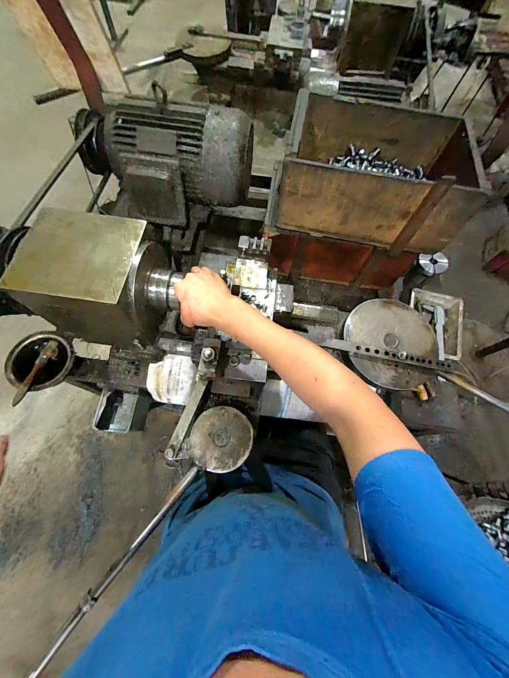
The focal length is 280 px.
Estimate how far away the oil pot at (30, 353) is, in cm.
62.0
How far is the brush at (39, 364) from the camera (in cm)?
58.6
